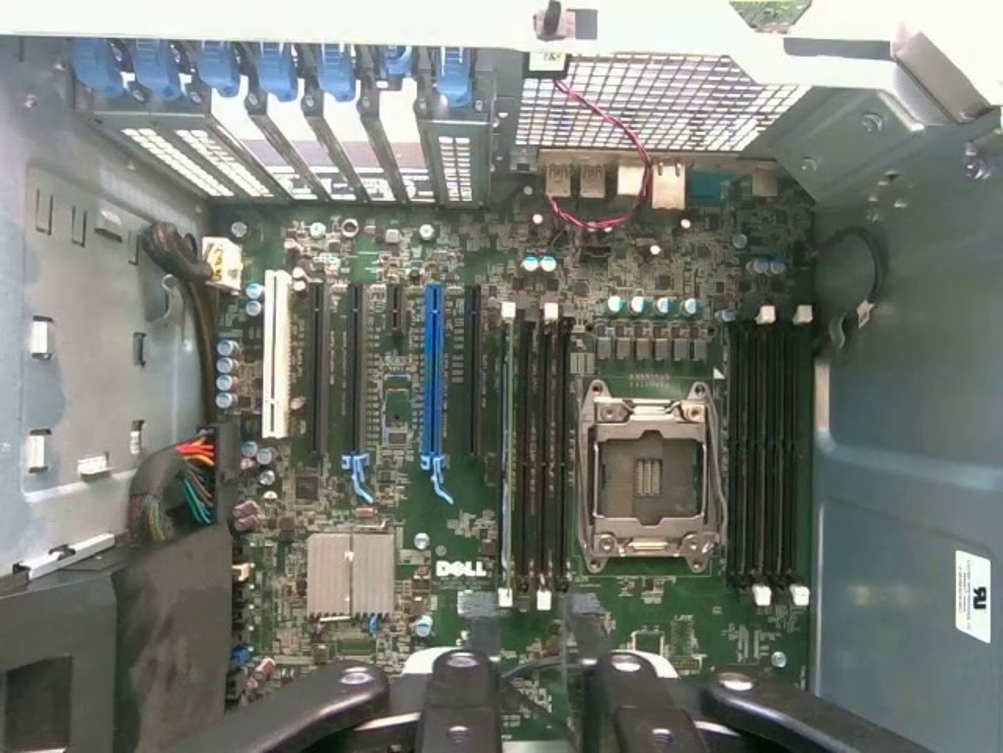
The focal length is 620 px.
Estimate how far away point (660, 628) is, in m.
0.34
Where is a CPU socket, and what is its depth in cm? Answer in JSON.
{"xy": [649, 502], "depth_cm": 33.5}
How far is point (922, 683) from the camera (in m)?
0.26
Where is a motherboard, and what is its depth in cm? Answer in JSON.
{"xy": [486, 403], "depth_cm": 33.6}
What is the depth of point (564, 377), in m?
0.34
